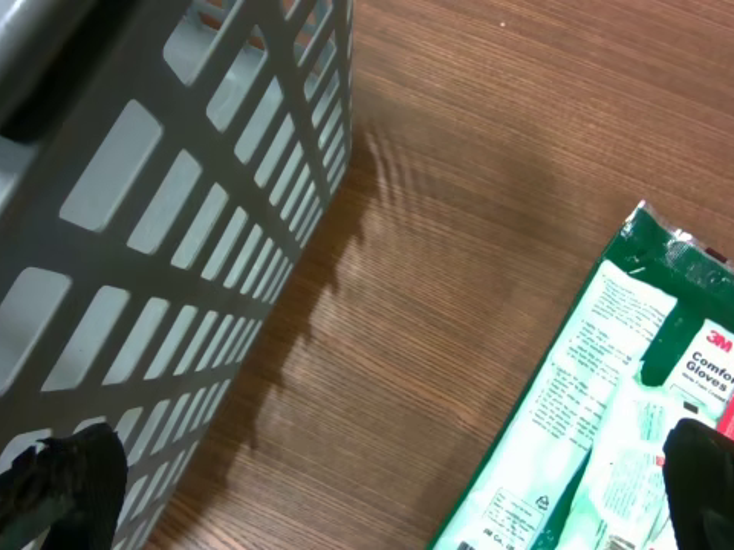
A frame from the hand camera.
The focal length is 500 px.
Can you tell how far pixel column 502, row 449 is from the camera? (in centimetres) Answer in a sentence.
From the viewpoint of this photo, pixel column 502, row 449 is 29.1 centimetres away.
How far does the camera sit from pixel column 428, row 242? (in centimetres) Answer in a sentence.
From where the picture was taken, pixel column 428, row 242 is about 33.6 centimetres away.
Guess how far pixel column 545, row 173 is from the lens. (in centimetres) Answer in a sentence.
Pixel column 545, row 173 lies at roughly 33.8 centimetres from the camera.
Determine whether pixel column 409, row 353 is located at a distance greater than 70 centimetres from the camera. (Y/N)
N
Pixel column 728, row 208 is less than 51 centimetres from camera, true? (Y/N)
Y
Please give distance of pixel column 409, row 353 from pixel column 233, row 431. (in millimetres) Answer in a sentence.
A straight line from pixel column 409, row 353 to pixel column 233, row 431 would be 123 millimetres long.
